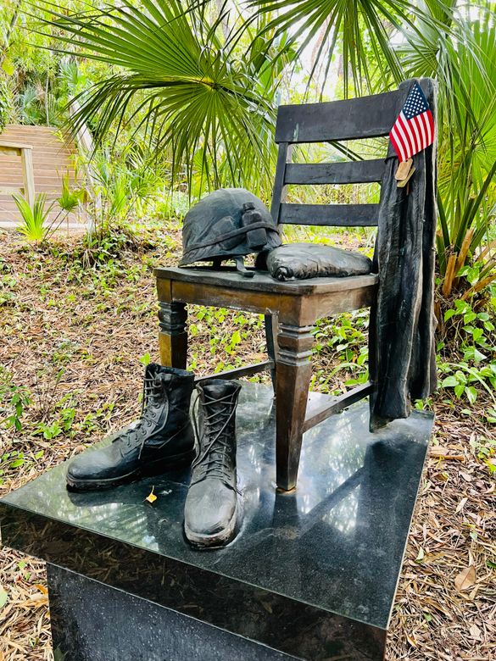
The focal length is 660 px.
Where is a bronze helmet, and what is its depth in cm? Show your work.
Pixel: (227, 228)
Edge pixels: (182, 238), (271, 219)
Span in the image = √((271 - 182)² + (238 - 219)²) = 91 px
Physical span ≈ 23.6 cm
Depth = focal length · physical span / span in the image = 660 · 23.6 / 91 = 171.2 cm
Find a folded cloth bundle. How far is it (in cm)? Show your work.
Pixel: (314, 262)
Edge pixels: (266, 261), (371, 263)
Span in the image = √((371 - 266)² + (263 - 261)²) = 105 px
Physical span ≈ 26.1 cm
Depth = focal length · physical span / span in the image = 660 · 26.1 / 105 = 164.1 cm
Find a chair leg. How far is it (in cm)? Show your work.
Pixel: (291, 398)
Edge pixels: (286, 490), (296, 327)
Span in the image = √((296 - 286)² + (490 - 327)²) = 163 px
Physical span ≈ 38.5 cm
Depth = focal length · physical span / span in the image = 660 · 38.5 / 163 = 155.9 cm
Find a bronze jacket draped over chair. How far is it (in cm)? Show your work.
Pixel: (404, 290)
Edge pixels: (392, 419), (407, 89)
Span in the image = √((407 - 392)² + (419 - 89)²) = 330 px
Physical span ≈ 90.0 cm
Depth = focal length · physical span / span in the image = 660 · 90.0 / 330 = 180.0 cm
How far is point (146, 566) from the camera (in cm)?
146.1
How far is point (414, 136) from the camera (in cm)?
171.5
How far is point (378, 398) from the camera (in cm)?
190.1
